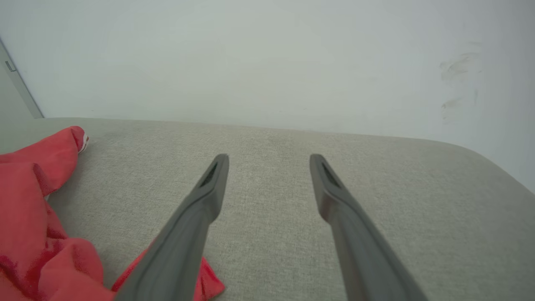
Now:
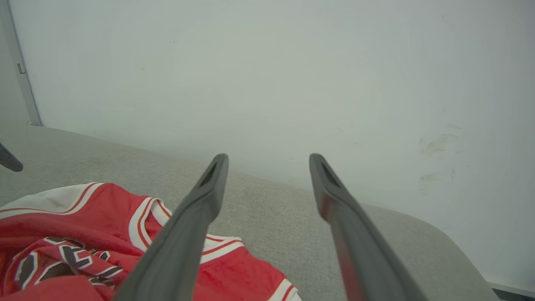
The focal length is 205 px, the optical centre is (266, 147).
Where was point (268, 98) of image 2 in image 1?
[273, 42]
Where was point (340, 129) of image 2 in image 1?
[353, 65]
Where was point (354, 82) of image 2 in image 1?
[365, 8]
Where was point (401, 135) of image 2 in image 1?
[419, 61]
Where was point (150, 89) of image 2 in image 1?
[145, 57]
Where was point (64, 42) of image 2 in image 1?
[45, 24]
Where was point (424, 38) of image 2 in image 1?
out of view
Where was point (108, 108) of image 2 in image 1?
[106, 86]
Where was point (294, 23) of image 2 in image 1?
out of view
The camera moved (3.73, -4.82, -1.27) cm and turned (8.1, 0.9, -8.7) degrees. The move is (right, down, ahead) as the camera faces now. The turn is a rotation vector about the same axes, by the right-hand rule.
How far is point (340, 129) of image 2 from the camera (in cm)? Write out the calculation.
Match in image 1: (353, 65)
Lens distortion: small
Without the rotation = (353, 65) rotated by (-8.1, -0.9, 8.7) degrees = (355, 110)
Shift in y = 110 − 129 = -19 px
Pixels from centre = 110 − 147 = -37 px
Depth = (focal length × move down − pixels from centre × move ahead) / shift = (205 × (-4.82) − (-37) × (-1.27)) / (-19) = (-988.1 − 46.99) / (-19) = -1035.09 / (-19) = 54.5 cm
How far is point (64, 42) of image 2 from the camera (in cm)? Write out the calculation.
Match in image 1: (45, 24)
Lens distortion: too large to triangulate
Depth by eye ≈ 64.2 cm
